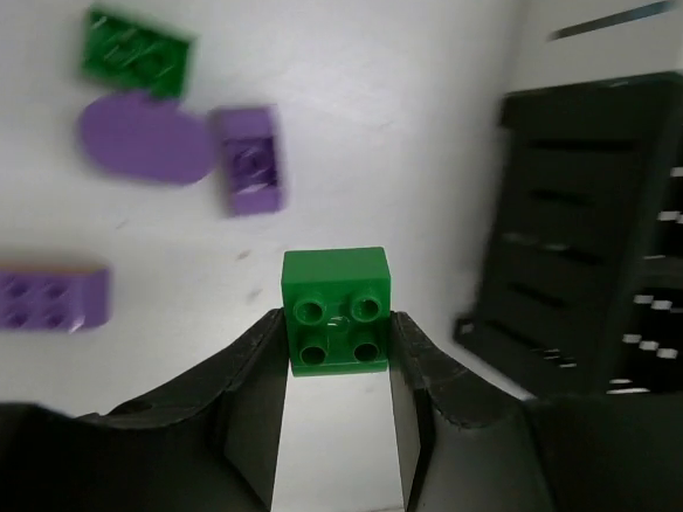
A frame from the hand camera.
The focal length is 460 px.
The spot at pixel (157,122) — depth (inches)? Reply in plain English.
The spot at pixel (157,122) has a depth from the camera of 8.9 in.
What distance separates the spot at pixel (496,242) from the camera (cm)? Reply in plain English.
Measured from the camera, the spot at pixel (496,242) is 32.3 cm away.
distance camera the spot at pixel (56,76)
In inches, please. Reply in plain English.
From the lens, the spot at pixel (56,76) is about 9.2 in away.
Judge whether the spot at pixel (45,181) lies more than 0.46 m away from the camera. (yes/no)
no
